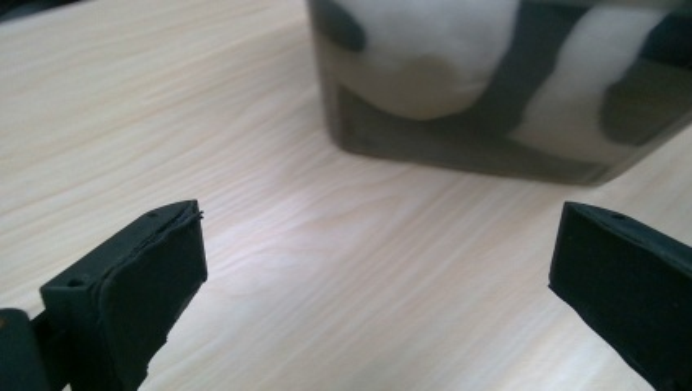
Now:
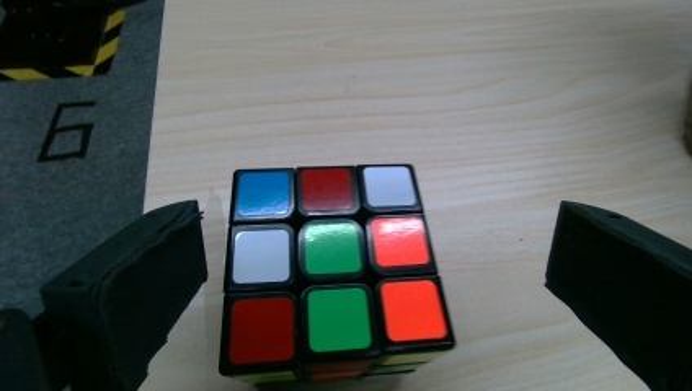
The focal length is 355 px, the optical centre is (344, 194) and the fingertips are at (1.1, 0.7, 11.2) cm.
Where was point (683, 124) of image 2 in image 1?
[329, 117]
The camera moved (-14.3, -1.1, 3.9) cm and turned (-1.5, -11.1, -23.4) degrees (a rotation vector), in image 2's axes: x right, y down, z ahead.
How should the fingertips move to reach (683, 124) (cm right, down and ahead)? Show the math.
Same point in image 1: (329, 117)
Lens distortion: small
Corrected for the turn = (329, 117) rotated by (1.5, 11.1, 23.4) degrees = (431, 120)
Parallax in x = 431 - 683 = -252 px
Pixels from centre = 431 - 344 = 87 px
Depth = (focal length · move right - pixels from centre · move ahead) / parallax = (355 · (-14.3) - 87 · 3.9) / (-252) = (-5076.5 - 339.3) / (-252) = -5415.8 / (-252) = 21.5 cm
Right of the camera ≈ 20.7 cm
Down from the camera ≈ -4.3 cm
From the fingertips = (right, down, depth) - fingertips = (20.7, -4.3, 21.5) - (1.1, 0.7, 11.2) = (19.6, -5.0, 10.3) cm
Between the fingers? no
